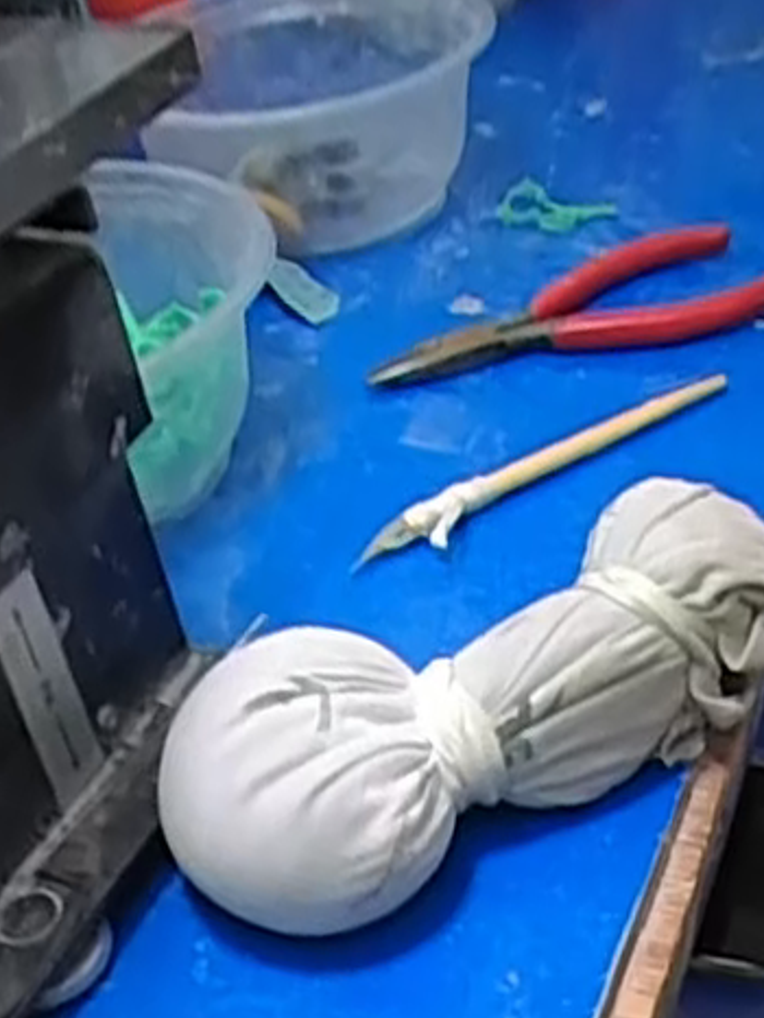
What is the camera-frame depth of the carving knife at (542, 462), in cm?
38.0
